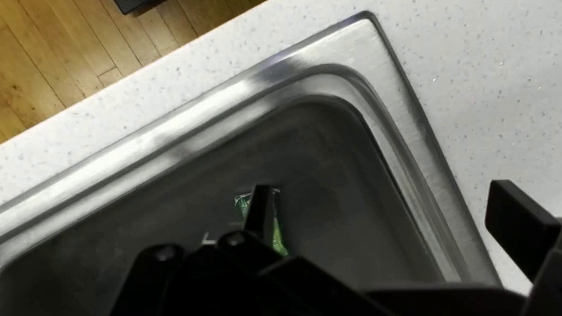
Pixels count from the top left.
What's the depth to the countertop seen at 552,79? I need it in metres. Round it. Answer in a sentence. The countertop seen at 552,79 has a depth from the camera of 0.36 metres.
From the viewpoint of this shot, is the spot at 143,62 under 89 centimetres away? No.
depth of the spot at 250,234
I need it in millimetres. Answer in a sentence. The spot at 250,234 lies at roughly 116 millimetres from the camera.
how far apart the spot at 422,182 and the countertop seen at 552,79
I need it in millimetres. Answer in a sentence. Between the spot at 422,182 and the countertop seen at 552,79, the distance is 157 millimetres.
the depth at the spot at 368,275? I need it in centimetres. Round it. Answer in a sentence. In camera coordinates, the spot at 368,275 has a depth of 52 centimetres.
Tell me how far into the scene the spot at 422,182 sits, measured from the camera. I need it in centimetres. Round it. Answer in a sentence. From the viewpoint of this photo, the spot at 422,182 is 36 centimetres away.
